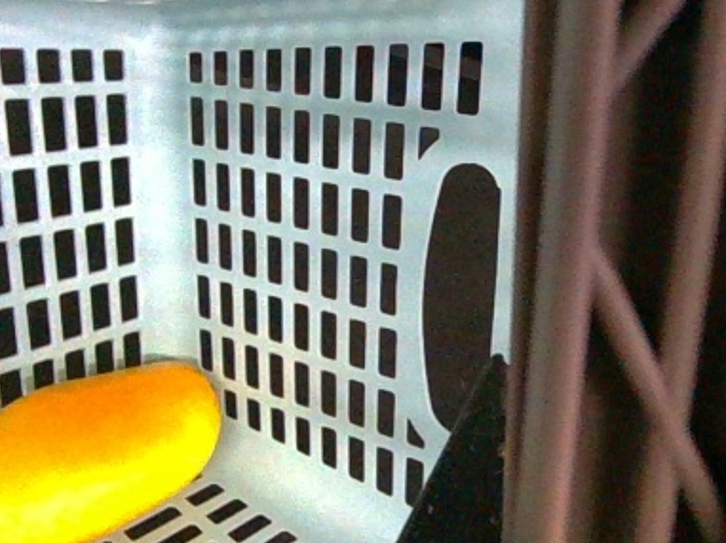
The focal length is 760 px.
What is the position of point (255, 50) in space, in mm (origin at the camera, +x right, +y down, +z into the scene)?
(-41, -86, 297)

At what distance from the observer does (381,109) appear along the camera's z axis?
0.265 meters

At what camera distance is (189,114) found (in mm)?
333

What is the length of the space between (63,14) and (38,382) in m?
0.151

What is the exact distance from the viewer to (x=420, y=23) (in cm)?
24.4

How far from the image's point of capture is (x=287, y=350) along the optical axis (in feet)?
1.082

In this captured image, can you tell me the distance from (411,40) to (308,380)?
0.492 feet

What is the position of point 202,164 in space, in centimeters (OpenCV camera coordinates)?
(-6.9, -4.7, 33.6)

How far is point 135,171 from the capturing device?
342mm

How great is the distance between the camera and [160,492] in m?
0.325

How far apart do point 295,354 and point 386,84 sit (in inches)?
4.94

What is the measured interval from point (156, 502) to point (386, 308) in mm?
129

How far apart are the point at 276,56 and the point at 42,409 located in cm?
16.5

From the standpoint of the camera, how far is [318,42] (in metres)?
0.275

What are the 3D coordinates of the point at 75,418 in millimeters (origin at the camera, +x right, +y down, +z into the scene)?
(-112, 58, 315)

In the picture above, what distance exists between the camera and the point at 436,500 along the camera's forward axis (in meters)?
0.075

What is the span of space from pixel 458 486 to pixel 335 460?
0.850 ft

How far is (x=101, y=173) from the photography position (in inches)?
13.09
